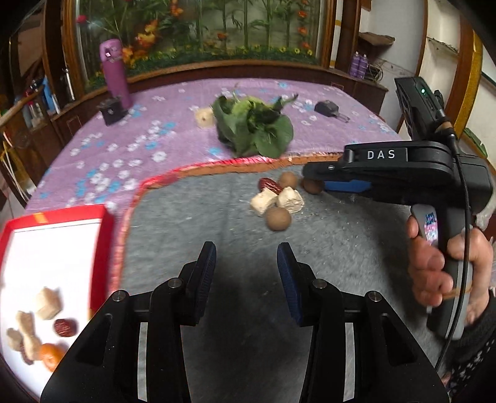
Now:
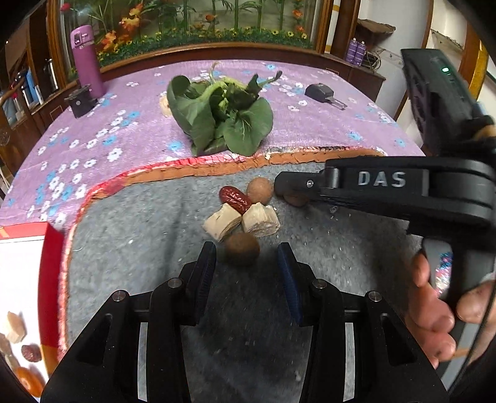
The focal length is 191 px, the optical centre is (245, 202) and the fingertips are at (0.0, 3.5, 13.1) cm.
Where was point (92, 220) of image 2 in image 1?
[150, 203]
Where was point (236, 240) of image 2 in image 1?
[274, 212]
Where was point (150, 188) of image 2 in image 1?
[203, 180]
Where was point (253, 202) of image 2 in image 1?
[285, 187]
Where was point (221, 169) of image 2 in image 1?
[256, 167]
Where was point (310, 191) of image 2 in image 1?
[331, 174]
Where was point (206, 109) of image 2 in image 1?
[243, 122]
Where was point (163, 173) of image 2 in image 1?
[212, 169]
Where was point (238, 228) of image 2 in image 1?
[274, 205]
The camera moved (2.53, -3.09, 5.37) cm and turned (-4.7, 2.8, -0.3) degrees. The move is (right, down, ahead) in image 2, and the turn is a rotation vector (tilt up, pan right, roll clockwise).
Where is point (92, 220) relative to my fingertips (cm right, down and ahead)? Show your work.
Match in image 1: (150, 203)
Lens distortion: too large to triangulate
Estimated depth: about 13.2 cm
Right of the camera: about -13.9 cm
Down from the camera: about 1.6 cm
Offset = (right, down, depth) - fingertips = (-13.9, 1.6, 13.2) - (0.0, 3.5, 13.1) = (-13.9, -1.9, 0.1) cm
Between the fingers? no
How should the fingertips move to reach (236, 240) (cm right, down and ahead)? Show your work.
Match in image 1: (274, 212)
Lens distortion: small
Without the rotation = (274, 212) rotated by (4.7, -2.8, 0.3) degrees = (264, 196)
Disparity in y = 196 - 240 = -44 px
Pixels from centre = 196 - 202 = -6 px
Depth = (focal length * move down - pixels from centre * move ahead) / disparity = (191 * (-3.09) - (-6) * 5.37) / (-44) = (-590.19 - (-32.22)) / (-44) = -557.97 / (-44) = 12.7 cm
Right of the camera = (x - centre x) * depth / focal length = (236 - 245) * 12.7 / 191 = -0.6 cm
Down from the camera = (y - centre y) * depth / focal length = (240 - 202) * 12.7 / 191 = 2.5 cm
Offset = (right, down, depth) - fingertips = (-0.6, 2.5, 12.7) - (0.0, 3.5, 13.1) = (-0.6, -1.0, -0.4) cm
Between the fingers? yes
